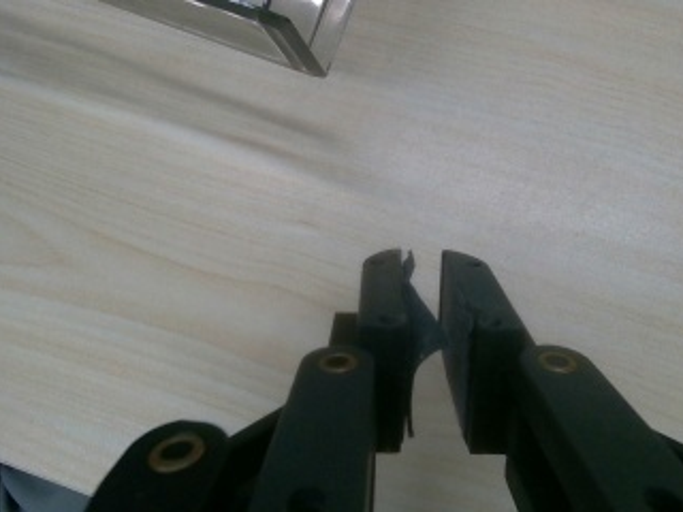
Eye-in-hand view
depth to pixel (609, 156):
13.0 centimetres
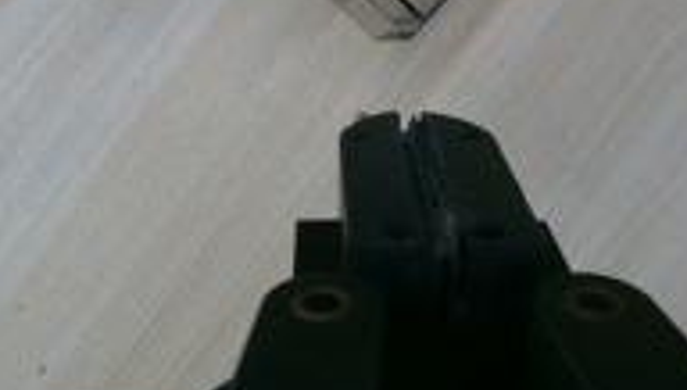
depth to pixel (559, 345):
6.7 centimetres
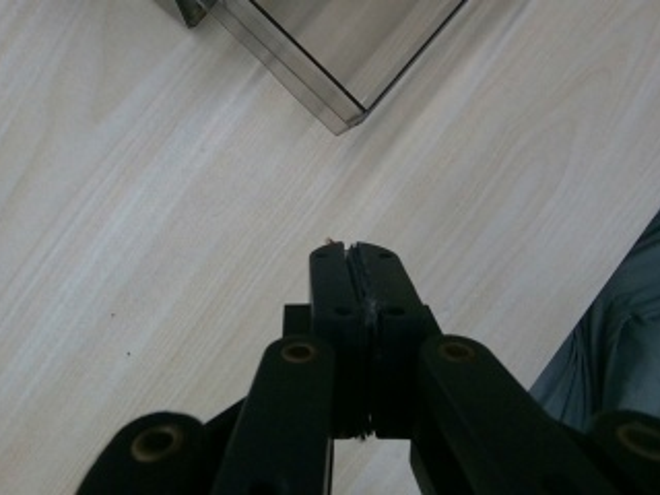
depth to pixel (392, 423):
8.2 centimetres
